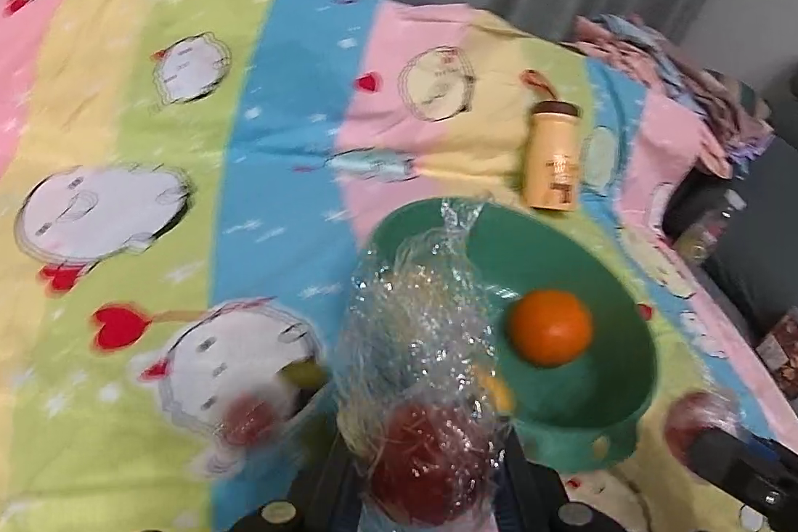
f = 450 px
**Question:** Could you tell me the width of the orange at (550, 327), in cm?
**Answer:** That'd be about 6.7 cm.

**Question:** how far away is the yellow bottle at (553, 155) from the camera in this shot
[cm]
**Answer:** 50.4 cm, roughly.

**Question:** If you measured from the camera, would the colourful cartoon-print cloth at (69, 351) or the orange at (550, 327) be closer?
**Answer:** The colourful cartoon-print cloth is closer to the camera.

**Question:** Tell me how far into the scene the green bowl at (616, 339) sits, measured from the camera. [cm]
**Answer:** It's 31.9 cm away.

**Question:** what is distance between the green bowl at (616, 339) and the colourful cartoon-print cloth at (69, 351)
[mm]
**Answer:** Best guess: 380 mm.

